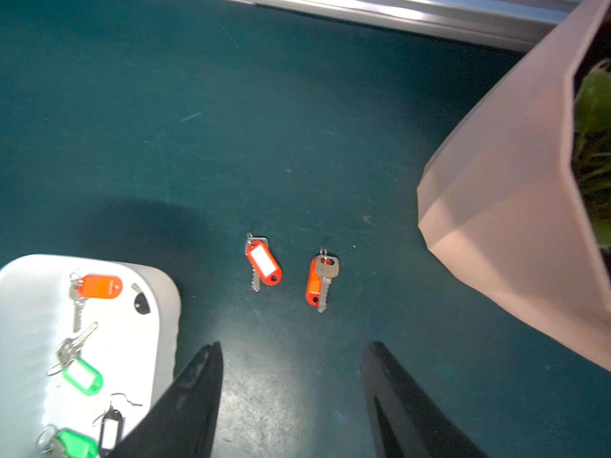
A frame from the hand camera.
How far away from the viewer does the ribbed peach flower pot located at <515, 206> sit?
about 13.0 centimetres
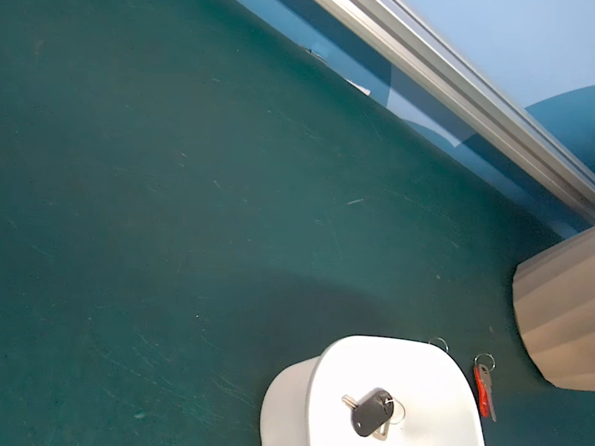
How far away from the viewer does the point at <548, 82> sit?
about 48.4 centimetres
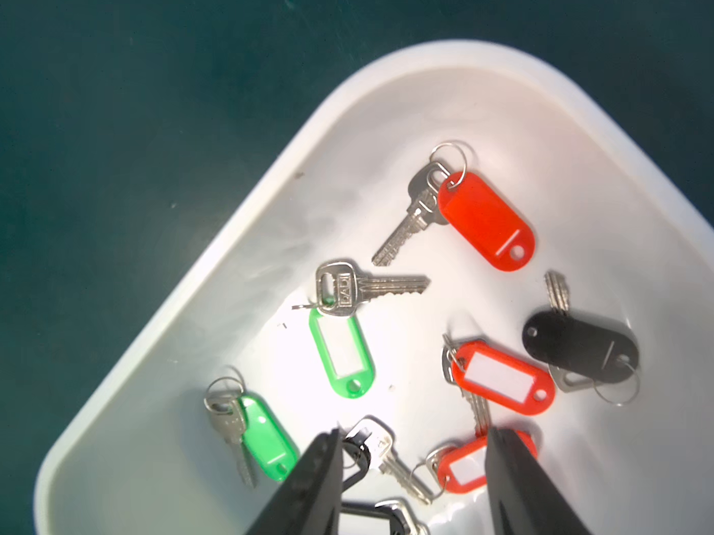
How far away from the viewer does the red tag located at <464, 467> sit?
about 16.0 centimetres
